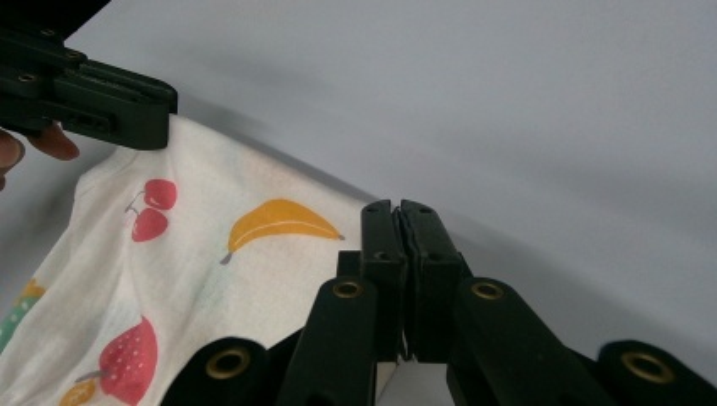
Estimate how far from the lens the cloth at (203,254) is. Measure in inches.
4.9 inches
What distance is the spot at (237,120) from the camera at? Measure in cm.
21.6 centimeters
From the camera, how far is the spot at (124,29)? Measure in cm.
36.0 centimeters
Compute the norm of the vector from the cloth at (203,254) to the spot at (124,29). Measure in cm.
34.9 centimeters
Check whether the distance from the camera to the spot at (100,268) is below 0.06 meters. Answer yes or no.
no
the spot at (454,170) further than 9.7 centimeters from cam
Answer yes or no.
yes
